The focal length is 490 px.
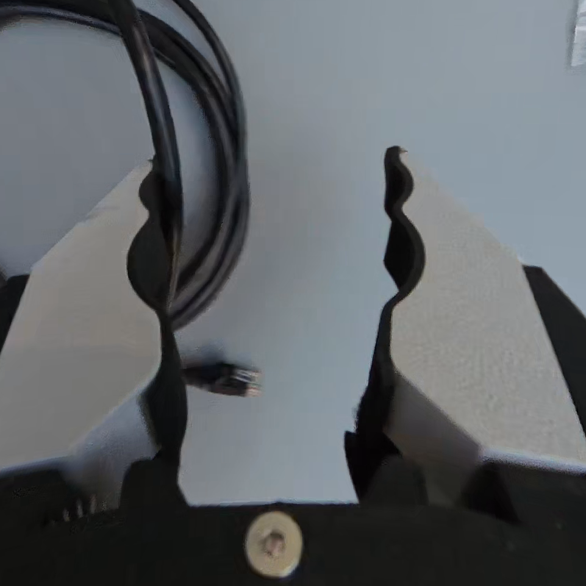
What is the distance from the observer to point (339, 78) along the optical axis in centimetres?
22.7

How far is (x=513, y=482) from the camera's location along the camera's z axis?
2.58 inches

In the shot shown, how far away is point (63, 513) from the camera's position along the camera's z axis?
0.218 ft

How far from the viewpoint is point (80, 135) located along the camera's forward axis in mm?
231

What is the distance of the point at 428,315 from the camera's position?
8.4 cm

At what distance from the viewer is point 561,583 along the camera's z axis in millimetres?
54

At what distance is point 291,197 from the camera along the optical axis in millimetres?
246
